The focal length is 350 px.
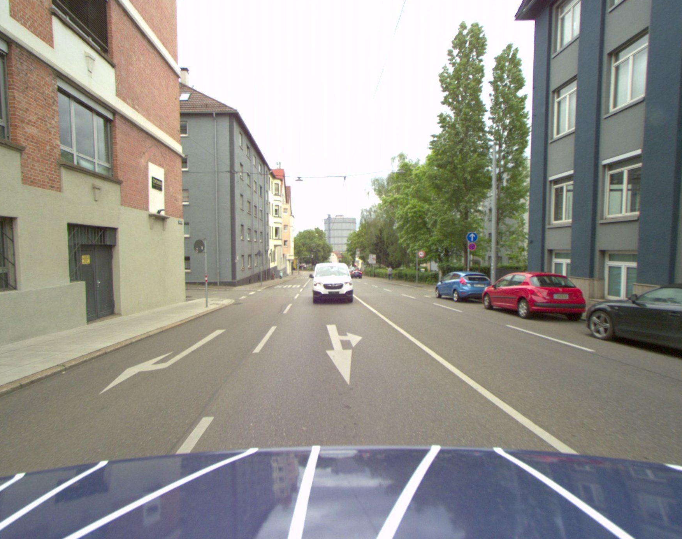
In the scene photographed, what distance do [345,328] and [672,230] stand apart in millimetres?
9969

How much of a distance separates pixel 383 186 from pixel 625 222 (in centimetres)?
3815

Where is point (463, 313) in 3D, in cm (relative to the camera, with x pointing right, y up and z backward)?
(438, -160, -1321)

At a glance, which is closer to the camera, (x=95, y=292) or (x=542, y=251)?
(x=95, y=292)

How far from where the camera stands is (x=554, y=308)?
35.6 feet

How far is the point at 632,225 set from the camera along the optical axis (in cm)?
1255

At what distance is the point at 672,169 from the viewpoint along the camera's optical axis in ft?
36.0

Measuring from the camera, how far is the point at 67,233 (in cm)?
909

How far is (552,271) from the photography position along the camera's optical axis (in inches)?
663

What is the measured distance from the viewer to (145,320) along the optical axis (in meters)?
11.5

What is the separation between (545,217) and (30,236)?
1881cm

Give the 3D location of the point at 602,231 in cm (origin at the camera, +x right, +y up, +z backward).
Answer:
(951, 140, -1376)

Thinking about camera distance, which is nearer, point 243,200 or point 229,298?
point 229,298

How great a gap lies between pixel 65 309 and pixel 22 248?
6.37 feet

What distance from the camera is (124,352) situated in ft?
24.5

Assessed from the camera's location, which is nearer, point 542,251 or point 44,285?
point 44,285

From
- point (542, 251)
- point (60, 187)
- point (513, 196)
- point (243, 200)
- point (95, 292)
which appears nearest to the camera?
point (60, 187)

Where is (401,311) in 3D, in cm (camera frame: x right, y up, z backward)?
(218, -157, -1331)

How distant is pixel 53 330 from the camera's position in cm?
822

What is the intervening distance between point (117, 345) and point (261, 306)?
8.66 meters

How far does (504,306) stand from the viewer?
1268 centimetres

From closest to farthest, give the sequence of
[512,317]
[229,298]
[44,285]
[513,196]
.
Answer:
[44,285] < [512,317] < [229,298] < [513,196]

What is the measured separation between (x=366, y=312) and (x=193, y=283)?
19.2 m
